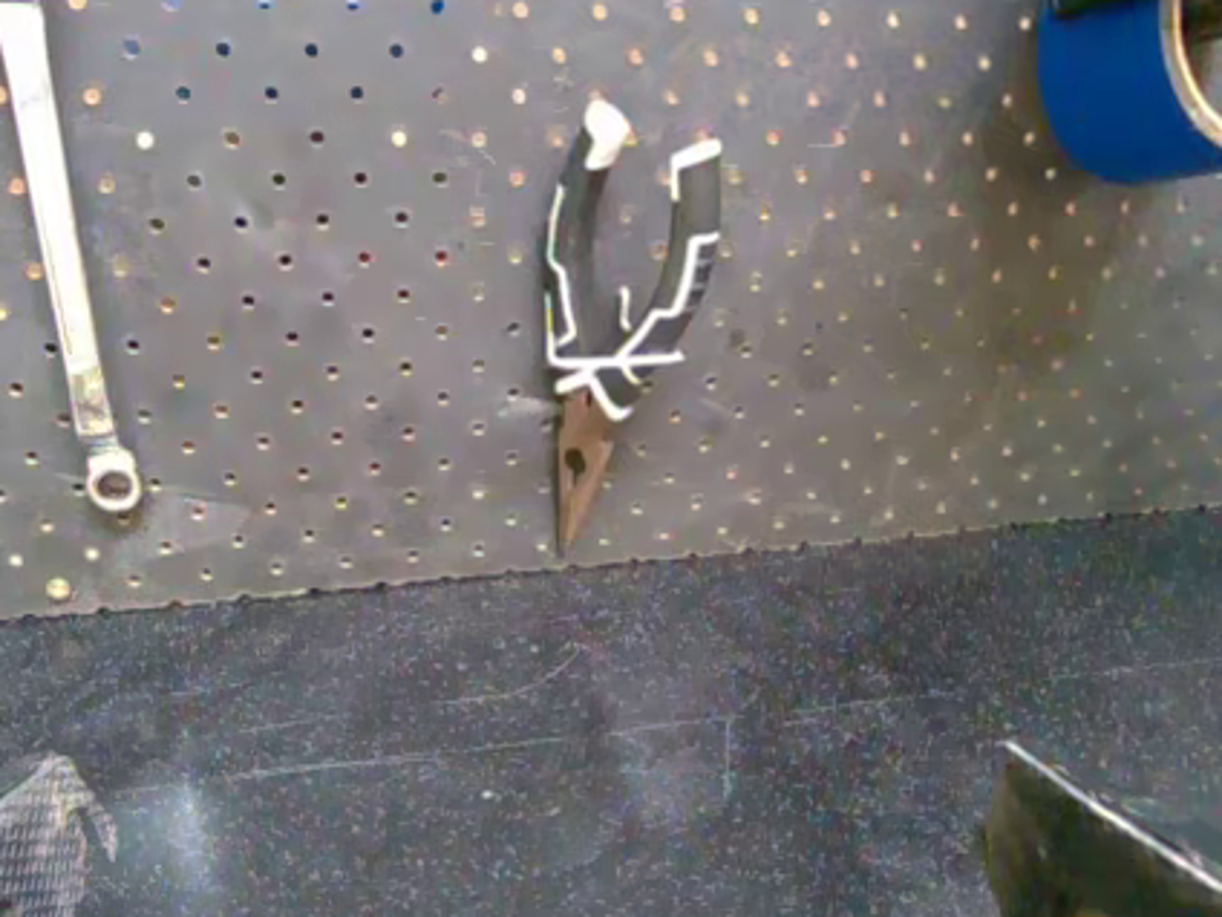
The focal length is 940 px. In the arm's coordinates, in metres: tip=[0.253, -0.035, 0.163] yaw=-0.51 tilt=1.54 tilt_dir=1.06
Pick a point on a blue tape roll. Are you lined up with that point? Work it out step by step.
Blue tape roll: pixel (1168, 85)
Spot straight below the gripper: below the picture
Offset right in the picture ≈ 0.183 m
Offset up in the picture ≈ 0.251 m
Picture right, in the arm's axes = (cos(yaw), sin(yaw)) = (cos(-0.51), sin(-0.51)) = (0.873, -0.488)
Picture up, in the arm's axes = (-sin(yaw), cos(yaw)) = (0.488, 0.873)
Move = offset right × picture right + offset up × picture up = 0.183 × (0.873, -0.488) + 0.251 × (0.488, 0.873) = (0.282, 0.130) m
Goal = tip + move = (0.253, -0.035) + (0.282, 0.130) = (0.535, 0.095) m
Length of the move = √(0.282² + 0.130²) = 0.311 m
Lined up (within 0.02 m)? 0.311 ≥ 0.02, so no
